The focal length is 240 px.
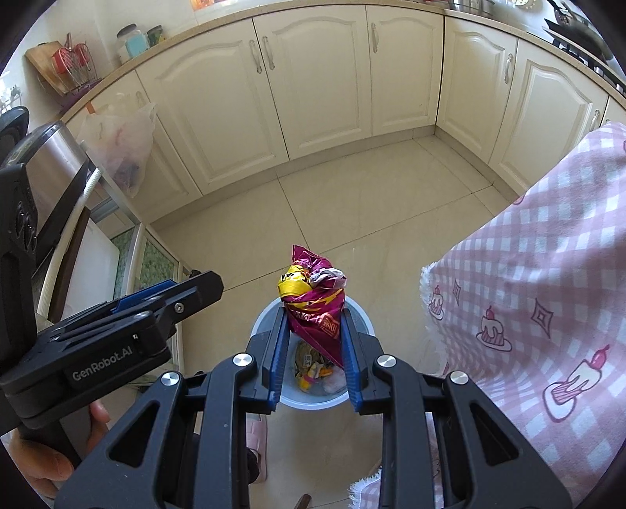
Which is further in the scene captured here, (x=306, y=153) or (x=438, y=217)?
(x=306, y=153)

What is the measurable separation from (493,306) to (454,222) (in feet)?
2.553

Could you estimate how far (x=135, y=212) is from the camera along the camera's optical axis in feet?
1.830

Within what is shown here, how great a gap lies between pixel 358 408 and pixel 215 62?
0.933 metres

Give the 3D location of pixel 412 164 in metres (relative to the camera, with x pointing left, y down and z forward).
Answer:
(-0.483, -0.437, 1.039)

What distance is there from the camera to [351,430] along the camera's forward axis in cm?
52.7

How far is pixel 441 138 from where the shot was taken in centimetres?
111.0

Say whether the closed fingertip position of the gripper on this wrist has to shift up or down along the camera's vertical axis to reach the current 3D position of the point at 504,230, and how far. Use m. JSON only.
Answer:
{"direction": "up", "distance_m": 0.060}

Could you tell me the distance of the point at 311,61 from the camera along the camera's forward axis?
0.685 metres

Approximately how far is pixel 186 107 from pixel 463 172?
124.8 centimetres

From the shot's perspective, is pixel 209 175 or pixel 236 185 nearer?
pixel 209 175

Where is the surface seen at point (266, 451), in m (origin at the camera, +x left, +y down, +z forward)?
(0.132, 0.563, 0.516)

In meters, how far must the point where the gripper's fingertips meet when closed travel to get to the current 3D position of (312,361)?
0.539

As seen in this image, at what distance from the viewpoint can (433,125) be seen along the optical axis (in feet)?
3.618

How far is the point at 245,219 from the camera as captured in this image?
99.6 cm

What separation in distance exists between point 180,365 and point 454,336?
2.220 ft

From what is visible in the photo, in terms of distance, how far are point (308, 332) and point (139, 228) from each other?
26.97 inches

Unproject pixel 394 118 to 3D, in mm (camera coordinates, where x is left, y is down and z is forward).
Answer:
(-409, -675, 1011)

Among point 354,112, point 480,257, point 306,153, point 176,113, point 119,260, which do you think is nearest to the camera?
point 480,257

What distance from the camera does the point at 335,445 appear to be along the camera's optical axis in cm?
50.8

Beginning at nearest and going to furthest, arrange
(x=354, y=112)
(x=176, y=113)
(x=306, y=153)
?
(x=176, y=113)
(x=354, y=112)
(x=306, y=153)

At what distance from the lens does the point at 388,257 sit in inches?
31.57

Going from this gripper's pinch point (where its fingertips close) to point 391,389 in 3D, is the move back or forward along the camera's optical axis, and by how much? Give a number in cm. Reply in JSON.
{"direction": "back", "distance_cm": 6.3}

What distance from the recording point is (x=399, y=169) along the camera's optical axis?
1.032 m

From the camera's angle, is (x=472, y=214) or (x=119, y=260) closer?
(x=119, y=260)

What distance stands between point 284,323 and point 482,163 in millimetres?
1263

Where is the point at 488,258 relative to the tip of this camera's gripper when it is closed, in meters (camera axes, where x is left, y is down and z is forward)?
(-0.175, -0.033, 0.066)
